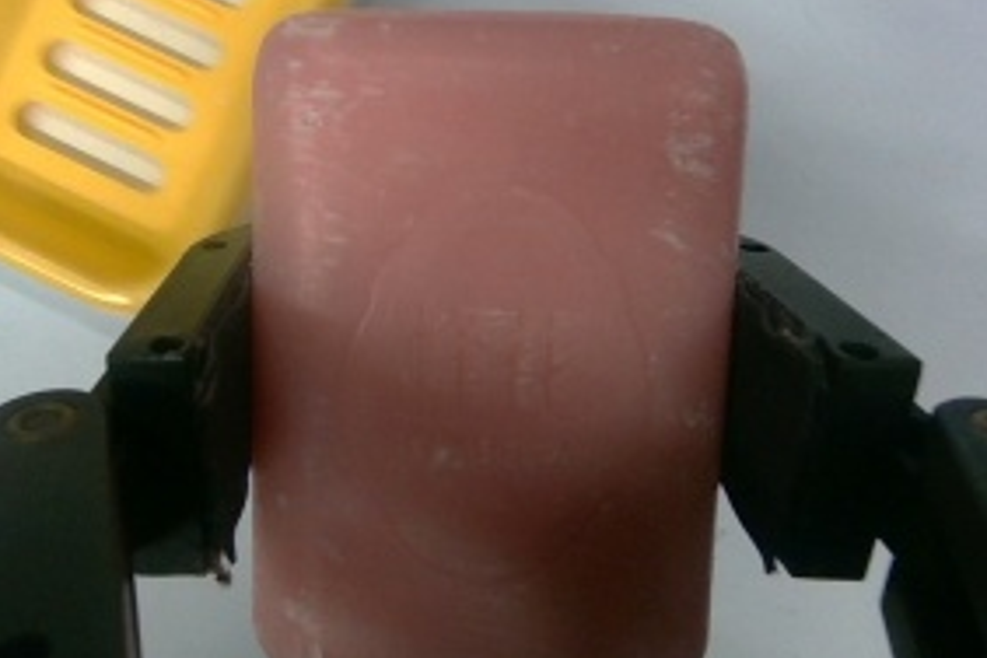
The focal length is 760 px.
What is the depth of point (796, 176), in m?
0.203
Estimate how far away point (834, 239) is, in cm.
20.3
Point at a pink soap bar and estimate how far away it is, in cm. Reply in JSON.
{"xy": [498, 152], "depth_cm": 6.5}
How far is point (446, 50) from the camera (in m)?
0.067
